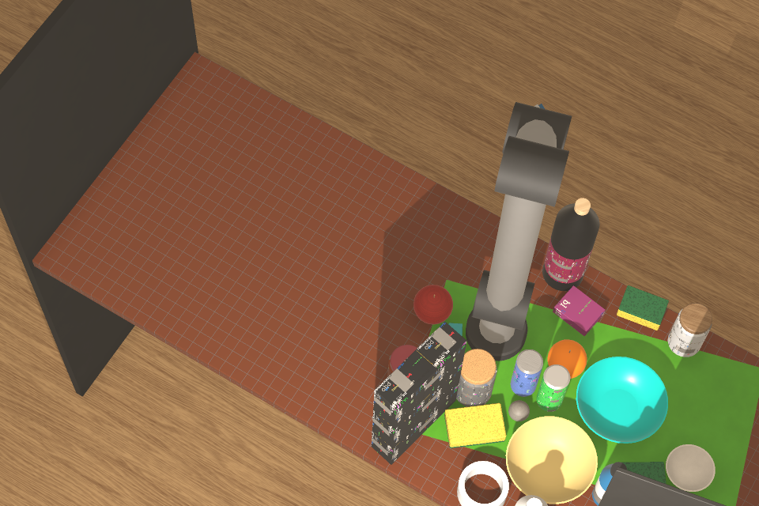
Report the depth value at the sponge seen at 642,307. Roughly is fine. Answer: About 3.4 m.
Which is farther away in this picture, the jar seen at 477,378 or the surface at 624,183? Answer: The surface at 624,183.
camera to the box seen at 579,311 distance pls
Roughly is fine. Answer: About 3.4 m.
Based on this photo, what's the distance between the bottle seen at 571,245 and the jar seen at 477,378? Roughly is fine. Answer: About 0.3 m.
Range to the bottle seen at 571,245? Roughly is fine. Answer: About 3.2 m.
